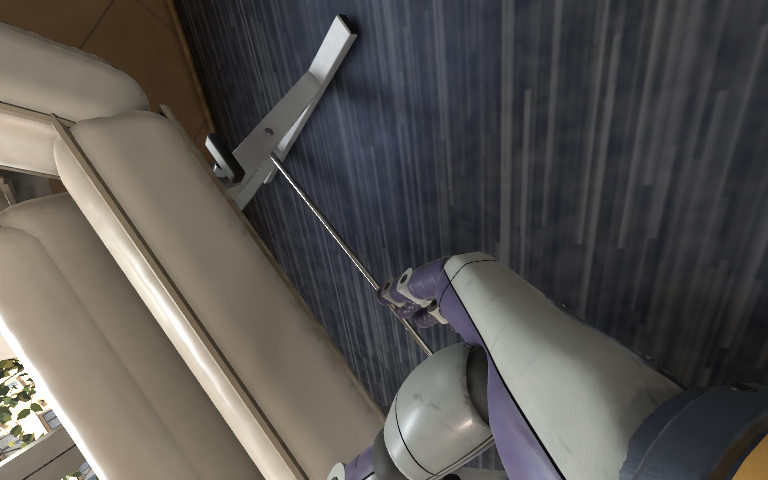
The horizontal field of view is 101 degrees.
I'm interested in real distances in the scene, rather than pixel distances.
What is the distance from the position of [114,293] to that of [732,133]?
70.7cm

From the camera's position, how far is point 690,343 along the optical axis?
1.773 ft

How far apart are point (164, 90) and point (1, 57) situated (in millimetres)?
1010

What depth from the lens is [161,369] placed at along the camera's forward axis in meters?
0.23

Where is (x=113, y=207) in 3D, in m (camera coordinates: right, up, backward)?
(-0.161, 0.019, -0.188)

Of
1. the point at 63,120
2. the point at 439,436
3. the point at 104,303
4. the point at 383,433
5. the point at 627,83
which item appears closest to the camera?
the point at 439,436

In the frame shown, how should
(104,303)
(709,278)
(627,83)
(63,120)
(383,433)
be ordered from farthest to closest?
(709,278), (627,83), (104,303), (63,120), (383,433)

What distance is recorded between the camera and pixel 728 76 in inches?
15.80

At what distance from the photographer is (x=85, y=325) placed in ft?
0.70

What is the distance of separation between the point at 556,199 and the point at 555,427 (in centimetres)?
59.1

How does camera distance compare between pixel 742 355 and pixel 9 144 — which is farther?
pixel 742 355

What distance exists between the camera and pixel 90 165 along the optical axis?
19.0cm

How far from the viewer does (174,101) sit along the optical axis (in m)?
1.02

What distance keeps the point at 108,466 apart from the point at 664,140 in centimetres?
69.9

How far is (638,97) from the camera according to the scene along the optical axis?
1.501 ft

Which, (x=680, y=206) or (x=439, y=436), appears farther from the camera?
(x=680, y=206)

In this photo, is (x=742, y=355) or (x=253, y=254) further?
(x=742, y=355)

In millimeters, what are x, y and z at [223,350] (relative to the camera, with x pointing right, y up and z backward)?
(-96, -66, -188)

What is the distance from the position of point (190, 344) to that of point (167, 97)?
3.682ft

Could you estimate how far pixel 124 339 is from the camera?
222mm

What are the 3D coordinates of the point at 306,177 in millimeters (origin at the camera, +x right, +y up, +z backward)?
(-233, 188, -949)

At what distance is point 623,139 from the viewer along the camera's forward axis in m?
0.49

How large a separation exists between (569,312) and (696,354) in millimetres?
681
